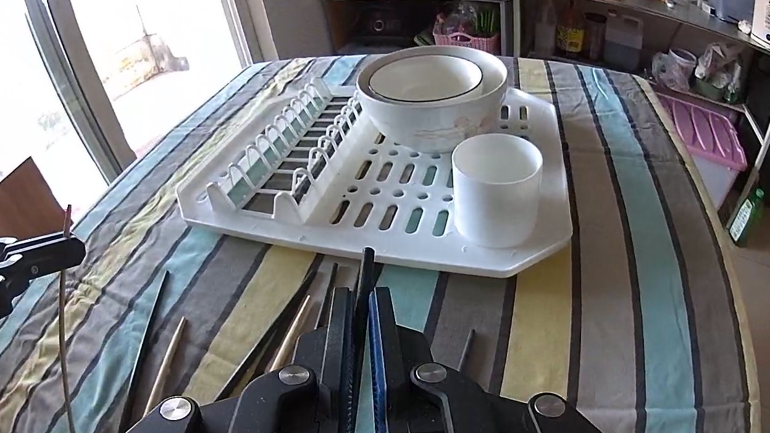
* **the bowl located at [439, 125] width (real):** 131 mm
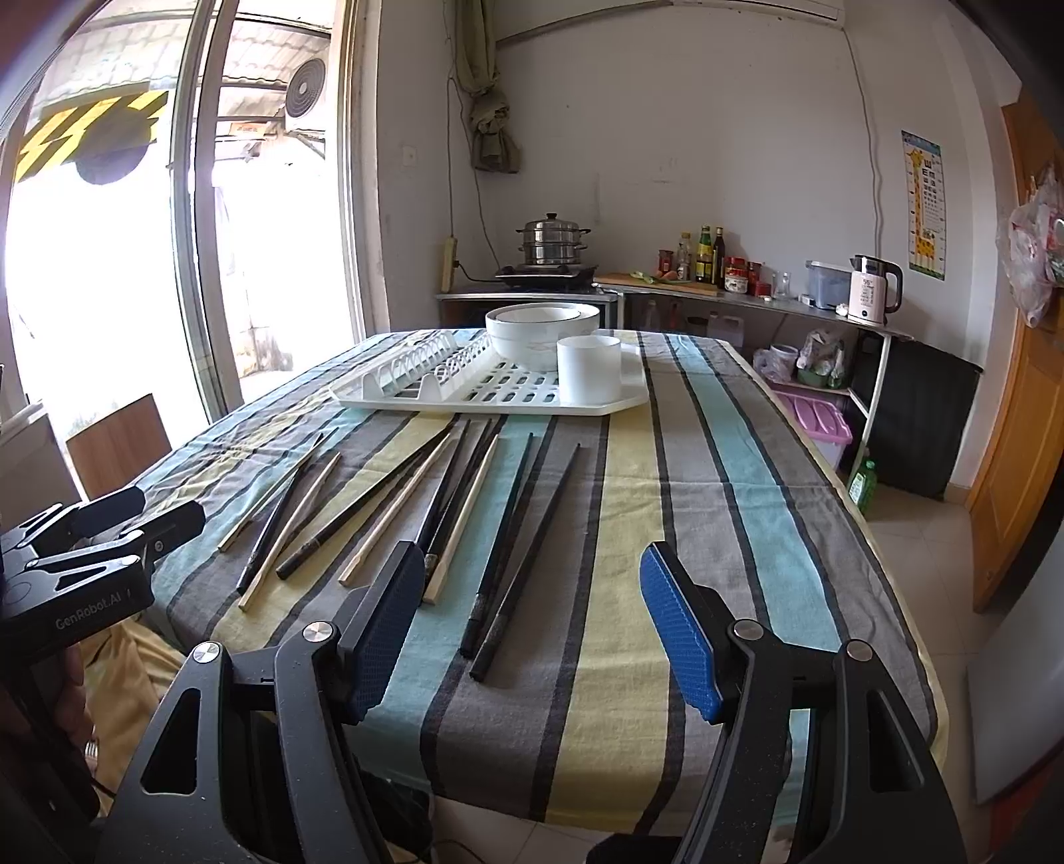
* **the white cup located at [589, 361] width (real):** 64 mm
